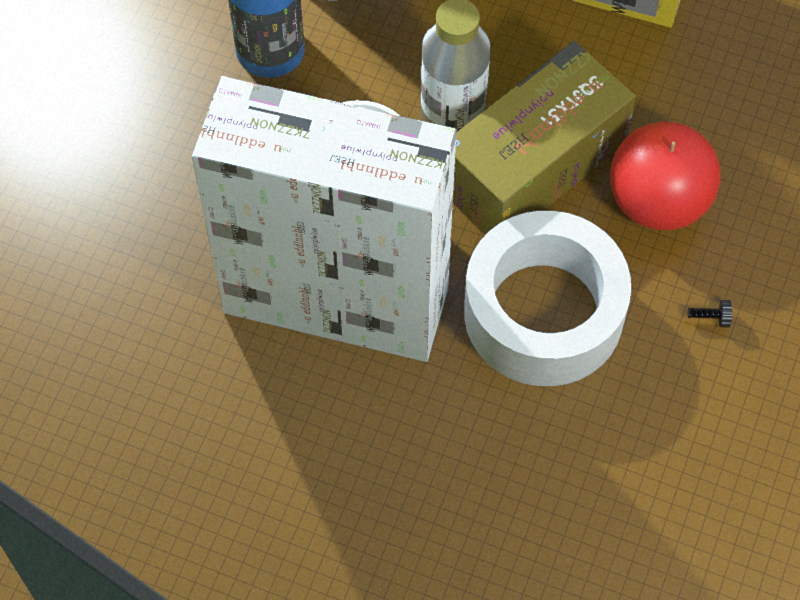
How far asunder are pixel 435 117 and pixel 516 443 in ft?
0.831

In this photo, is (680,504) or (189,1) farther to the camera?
(189,1)

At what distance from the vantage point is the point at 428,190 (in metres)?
1.095

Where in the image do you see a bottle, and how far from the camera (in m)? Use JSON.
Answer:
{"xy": [454, 66], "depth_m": 1.285}

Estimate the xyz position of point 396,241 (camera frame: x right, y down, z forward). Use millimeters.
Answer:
(-2, -36, 1135)

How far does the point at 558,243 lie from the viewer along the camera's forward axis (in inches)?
50.74

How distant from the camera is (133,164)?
1.358m

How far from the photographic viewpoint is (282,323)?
129.4 centimetres

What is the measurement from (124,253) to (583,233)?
0.330 meters

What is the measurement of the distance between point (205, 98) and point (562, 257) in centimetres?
29.8

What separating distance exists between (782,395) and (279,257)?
36.5 centimetres

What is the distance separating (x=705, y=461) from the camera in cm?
125.7

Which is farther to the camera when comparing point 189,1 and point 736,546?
point 189,1

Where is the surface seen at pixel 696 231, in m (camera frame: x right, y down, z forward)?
(0.215, -0.050, 1.334)

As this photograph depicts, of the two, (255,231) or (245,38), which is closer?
(255,231)

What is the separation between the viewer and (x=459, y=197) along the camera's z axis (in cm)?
132.6

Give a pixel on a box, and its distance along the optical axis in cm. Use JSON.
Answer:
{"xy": [327, 216], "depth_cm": 113.0}

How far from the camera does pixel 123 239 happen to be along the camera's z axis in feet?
4.366

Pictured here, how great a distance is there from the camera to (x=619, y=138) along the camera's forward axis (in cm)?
134.7
